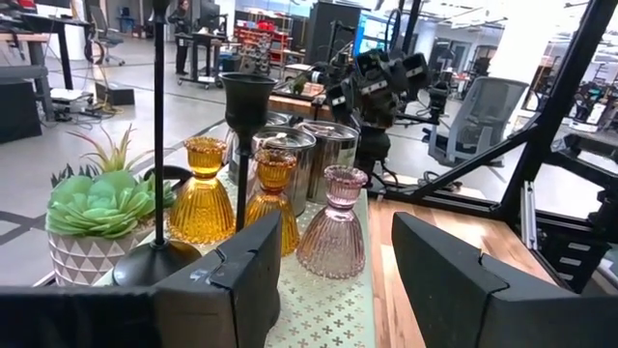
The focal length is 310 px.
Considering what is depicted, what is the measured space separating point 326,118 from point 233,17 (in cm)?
450.3

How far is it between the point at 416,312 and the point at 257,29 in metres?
5.944

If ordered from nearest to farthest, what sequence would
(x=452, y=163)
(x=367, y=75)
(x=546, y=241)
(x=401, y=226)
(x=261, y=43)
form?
(x=401, y=226) < (x=367, y=75) < (x=546, y=241) < (x=452, y=163) < (x=261, y=43)

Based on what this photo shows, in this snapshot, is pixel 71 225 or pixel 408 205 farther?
pixel 408 205

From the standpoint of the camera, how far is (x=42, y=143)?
8.958ft

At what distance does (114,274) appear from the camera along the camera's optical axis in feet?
0.791

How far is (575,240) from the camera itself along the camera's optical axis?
75.1 centimetres

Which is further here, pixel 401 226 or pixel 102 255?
pixel 102 255

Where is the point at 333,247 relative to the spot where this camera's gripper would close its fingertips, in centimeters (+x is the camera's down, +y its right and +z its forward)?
(4.6, 1.1, 17.8)

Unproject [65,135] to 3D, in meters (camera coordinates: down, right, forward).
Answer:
(-0.390, -2.347, 2.956)

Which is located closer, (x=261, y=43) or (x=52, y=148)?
(x=52, y=148)

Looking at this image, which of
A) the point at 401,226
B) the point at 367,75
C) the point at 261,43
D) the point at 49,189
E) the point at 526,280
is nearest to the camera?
the point at 526,280

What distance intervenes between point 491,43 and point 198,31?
15.214 ft

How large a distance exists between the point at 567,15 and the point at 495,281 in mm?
5847

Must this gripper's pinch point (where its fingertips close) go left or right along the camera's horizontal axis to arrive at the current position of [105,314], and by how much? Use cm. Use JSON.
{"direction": "left", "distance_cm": 3.3}

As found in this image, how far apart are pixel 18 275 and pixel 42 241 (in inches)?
10.41

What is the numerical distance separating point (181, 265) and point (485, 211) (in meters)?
0.744

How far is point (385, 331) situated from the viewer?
1.345 ft

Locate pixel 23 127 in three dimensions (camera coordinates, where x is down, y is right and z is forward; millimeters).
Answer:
(-438, -2539, 2737)

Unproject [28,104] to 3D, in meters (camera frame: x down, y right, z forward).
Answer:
(-0.636, -2.504, 2.745)

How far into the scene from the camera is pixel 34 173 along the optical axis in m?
2.258

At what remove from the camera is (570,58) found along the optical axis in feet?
1.992

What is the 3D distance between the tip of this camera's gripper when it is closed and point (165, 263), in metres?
0.190

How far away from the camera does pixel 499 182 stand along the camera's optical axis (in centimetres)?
344.7

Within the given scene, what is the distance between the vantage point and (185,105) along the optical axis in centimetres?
446.0

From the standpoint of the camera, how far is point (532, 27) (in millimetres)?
4033

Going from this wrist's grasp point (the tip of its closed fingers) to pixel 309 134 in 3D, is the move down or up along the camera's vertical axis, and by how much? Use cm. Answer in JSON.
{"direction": "up", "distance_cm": 7.0}
